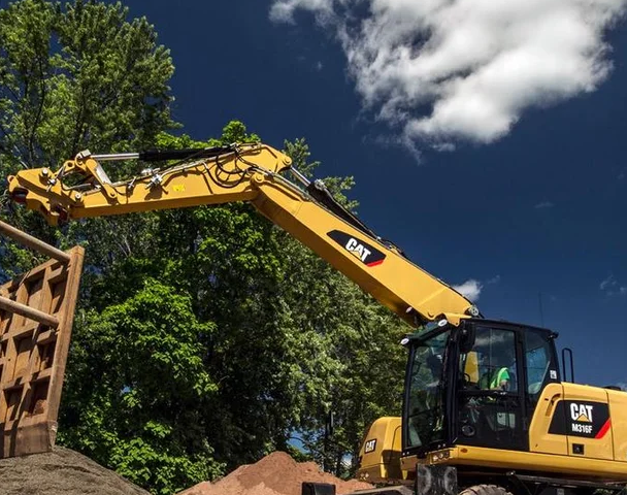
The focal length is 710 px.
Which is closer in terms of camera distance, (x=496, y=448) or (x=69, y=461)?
(x=496, y=448)

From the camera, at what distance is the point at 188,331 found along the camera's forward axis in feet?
72.2

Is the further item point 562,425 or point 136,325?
point 136,325

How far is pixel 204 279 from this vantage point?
24.3 metres

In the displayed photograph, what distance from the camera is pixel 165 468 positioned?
20.8 meters

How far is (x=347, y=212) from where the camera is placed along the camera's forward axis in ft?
40.8

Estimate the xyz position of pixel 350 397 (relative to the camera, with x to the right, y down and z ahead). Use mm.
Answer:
(1646, 6790, 32000)

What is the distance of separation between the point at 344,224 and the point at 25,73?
17477 millimetres

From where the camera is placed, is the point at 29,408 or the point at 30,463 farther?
the point at 30,463

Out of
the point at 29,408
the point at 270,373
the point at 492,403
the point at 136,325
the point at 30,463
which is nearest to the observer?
the point at 29,408

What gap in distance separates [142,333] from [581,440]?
14096 millimetres

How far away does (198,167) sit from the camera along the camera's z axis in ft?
38.7

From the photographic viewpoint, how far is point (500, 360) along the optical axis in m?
10.6

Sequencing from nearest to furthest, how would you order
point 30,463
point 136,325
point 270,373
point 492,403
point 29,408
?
1. point 29,408
2. point 492,403
3. point 30,463
4. point 136,325
5. point 270,373

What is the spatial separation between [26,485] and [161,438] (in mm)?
9271

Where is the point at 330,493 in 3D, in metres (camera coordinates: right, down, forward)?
(0.28, 4.08, 11.65)

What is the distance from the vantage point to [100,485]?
514 inches

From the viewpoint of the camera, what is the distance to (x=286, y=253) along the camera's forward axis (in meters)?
27.6

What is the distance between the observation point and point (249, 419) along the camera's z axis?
85.2ft

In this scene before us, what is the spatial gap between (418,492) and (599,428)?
3.44 metres

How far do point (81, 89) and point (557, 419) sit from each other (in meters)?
20.3

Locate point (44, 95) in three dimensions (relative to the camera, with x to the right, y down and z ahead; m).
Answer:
(-9.41, -5.32, 24.70)

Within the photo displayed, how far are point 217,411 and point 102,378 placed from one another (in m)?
4.39
